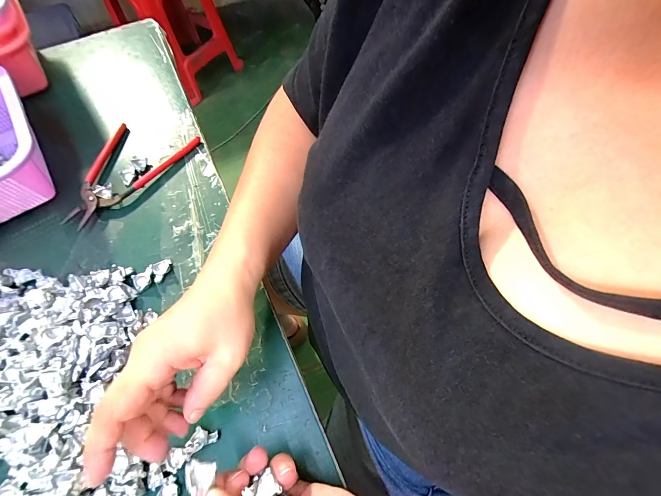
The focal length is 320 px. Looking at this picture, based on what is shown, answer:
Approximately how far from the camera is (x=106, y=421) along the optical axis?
0.579ft

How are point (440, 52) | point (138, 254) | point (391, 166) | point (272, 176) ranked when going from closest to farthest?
point (440, 52), point (391, 166), point (272, 176), point (138, 254)

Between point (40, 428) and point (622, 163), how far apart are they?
1.221 ft

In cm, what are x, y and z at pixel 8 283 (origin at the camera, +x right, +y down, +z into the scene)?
(-31.1, 3.4, 31.3)

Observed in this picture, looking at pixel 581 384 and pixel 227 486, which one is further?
pixel 227 486

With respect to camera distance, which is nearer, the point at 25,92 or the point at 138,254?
the point at 138,254

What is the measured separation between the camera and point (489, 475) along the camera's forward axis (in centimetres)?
13.7

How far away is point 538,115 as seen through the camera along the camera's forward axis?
0.13 meters

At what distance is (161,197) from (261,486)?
11.86 inches

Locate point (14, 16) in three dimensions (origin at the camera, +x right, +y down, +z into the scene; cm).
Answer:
(-36.5, -26.7, 37.4)

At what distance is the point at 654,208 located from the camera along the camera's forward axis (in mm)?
111

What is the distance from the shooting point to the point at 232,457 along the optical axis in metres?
0.25

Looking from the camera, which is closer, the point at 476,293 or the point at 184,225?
the point at 476,293

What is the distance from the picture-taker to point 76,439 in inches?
9.44

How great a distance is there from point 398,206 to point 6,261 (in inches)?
15.97

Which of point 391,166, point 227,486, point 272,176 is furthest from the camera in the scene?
point 272,176

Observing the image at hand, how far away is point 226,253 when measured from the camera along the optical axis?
0.24 meters

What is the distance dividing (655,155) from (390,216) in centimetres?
10.1

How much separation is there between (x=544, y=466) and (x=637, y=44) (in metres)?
0.16

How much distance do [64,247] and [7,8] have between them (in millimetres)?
284

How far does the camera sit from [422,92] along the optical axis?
157 millimetres

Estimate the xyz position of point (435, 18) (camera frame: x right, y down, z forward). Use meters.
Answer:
(0.048, -0.104, 0.147)

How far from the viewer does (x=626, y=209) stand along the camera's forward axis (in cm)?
11.6
